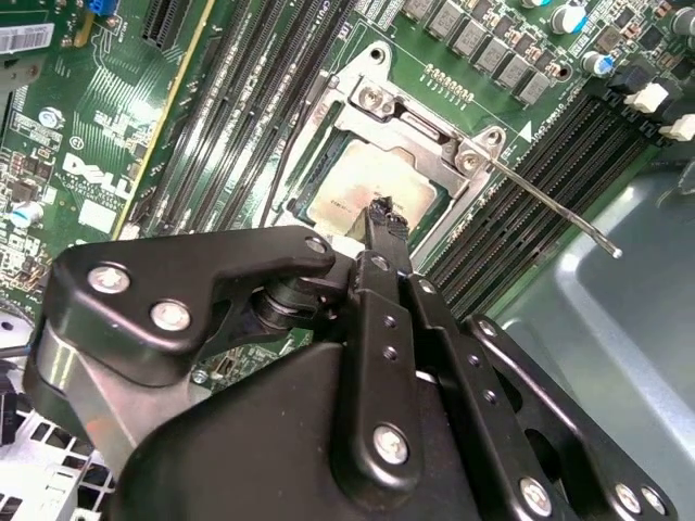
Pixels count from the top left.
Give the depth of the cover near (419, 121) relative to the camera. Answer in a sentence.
The cover near (419, 121) lies at roughly 6.4 inches from the camera.

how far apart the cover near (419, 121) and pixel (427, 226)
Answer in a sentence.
The 3D distance between the cover near (419, 121) and pixel (427, 226) comes to 1.8 inches.

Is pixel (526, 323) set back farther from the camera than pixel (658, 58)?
yep

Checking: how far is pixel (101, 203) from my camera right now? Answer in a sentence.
Seen from the camera, pixel (101, 203) lies at a depth of 7.1 inches.

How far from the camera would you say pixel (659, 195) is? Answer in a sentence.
The camera is separated from pixel (659, 195) by 6.8 inches.

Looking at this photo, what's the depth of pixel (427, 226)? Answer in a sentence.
The depth at pixel (427, 226) is 7.3 inches.

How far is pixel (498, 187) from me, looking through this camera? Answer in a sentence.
In camera coordinates, pixel (498, 187) has a depth of 7.1 inches.

